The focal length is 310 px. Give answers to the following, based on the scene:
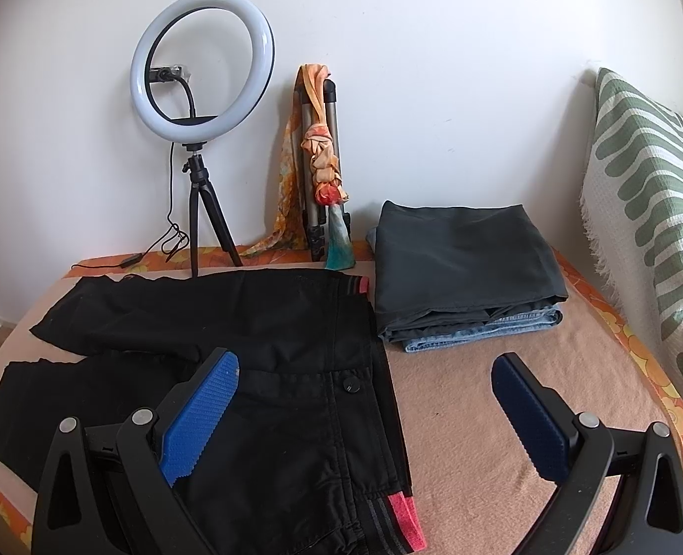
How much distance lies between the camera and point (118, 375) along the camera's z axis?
257 millimetres

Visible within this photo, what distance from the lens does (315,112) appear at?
1.289ft

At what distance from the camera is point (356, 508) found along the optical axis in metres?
0.17

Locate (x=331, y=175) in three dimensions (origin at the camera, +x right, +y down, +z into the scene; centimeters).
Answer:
(-1.5, -14.5, 42.2)

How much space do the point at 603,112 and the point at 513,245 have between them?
416mm

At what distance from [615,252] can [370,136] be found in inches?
19.83

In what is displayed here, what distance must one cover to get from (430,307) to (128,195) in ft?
1.90

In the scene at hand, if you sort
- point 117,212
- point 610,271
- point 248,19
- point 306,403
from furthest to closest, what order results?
point 117,212 > point 610,271 > point 248,19 > point 306,403

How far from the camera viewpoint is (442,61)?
414mm

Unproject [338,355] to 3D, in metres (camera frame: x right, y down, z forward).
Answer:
(-0.004, 0.080, 0.305)

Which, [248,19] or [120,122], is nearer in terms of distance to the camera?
[248,19]

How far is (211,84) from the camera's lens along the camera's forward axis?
408 mm

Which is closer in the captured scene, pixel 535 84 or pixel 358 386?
pixel 358 386

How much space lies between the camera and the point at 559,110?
456 mm

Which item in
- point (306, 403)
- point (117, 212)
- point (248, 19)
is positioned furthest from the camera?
point (117, 212)

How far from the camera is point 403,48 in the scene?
402mm

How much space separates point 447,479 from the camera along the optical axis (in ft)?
0.60

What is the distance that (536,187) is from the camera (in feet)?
1.79

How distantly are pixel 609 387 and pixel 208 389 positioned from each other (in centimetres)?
35.9

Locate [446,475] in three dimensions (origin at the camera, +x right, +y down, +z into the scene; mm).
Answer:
(75, 151, 185)

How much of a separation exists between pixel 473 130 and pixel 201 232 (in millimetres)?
553

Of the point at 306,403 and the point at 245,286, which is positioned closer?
the point at 306,403

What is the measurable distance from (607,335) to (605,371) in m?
0.07
